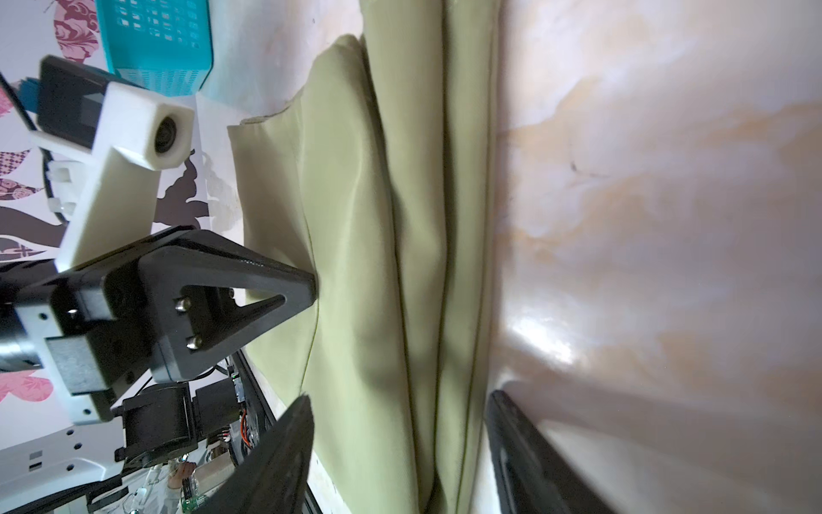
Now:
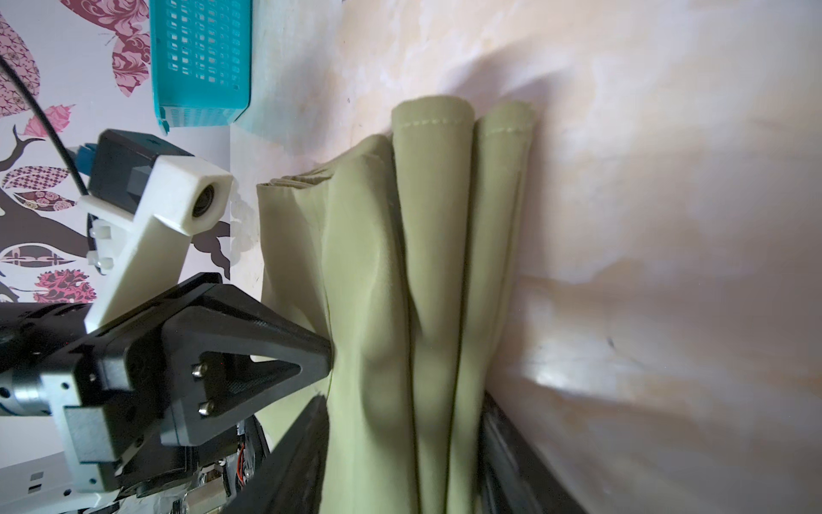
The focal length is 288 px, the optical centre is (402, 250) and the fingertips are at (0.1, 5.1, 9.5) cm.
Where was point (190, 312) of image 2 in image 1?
[166, 249]
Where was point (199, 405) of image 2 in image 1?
[186, 340]
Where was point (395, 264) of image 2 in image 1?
[377, 158]
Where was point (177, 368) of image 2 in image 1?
[159, 303]
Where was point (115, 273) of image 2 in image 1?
[79, 212]
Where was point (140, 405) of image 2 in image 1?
[126, 338]
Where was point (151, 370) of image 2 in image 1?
[132, 303]
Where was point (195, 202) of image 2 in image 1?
[156, 132]
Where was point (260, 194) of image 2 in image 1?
[232, 136]
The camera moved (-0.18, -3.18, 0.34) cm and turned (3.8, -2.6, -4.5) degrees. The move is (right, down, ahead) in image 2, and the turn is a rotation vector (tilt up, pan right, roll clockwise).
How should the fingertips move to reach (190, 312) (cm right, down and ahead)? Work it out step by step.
In image 1: (166, 249)
Lens distortion: small
Corrected for the turn = (166, 249) rotated by (-3.8, 2.6, 4.5) degrees = (187, 250)
Disparity in y = 250 − 312 = -62 px
Pixels from centre = 250 − 250 = 0 px
Depth = (focal length × move down − pixels from centre × move ahead) / disparity = (288 × (-3.18) − 0 × 0.34) / (-62) = (-915.84 − 0) / (-62) = -915.84 / (-62) = 14.8 cm
Right of the camera ≈ -10.9 cm
Down from the camera ≈ 3.0 cm
Offset = (right, down, depth) − fingertips = (-10.9, 3.0, 14.8) − (0.1, 5.1, 9.5) = (-11.0, -2.1, 5.3) cm
Between the fingers? no
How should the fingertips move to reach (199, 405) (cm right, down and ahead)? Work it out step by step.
In image 1: (186, 340)
Lens distortion: small
Corrected for the turn = (186, 340) rotated by (-3.8, 2.6, 4.5) degrees = (195, 341)
Disparity in y = 341 − 405 = -64 px
Pixels from centre = 341 − 250 = 91 px
Depth = (focal length × move down − pixels from centre × move ahead) / disparity = (288 × (-3.18) − 91 × 0.34) / (-64) = (-915.84 − 30.94) / (-64) = -946.78 / (-64) = 14.8 cm
Right of the camera ≈ -10.5 cm
Down from the camera ≈ 7.5 cm
Offset = (right, down, depth) − fingertips = (-10.5, 7.5, 14.8) − (0.1, 5.1, 9.5) = (-10.6, 2.4, 5.3) cm
Between the fingers? no
